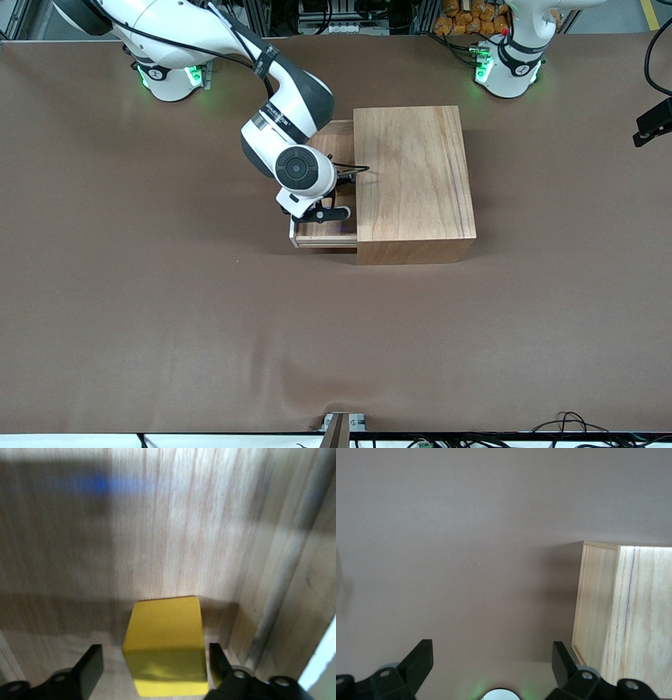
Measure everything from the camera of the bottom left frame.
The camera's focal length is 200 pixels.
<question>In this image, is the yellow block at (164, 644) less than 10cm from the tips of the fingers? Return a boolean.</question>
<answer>true</answer>
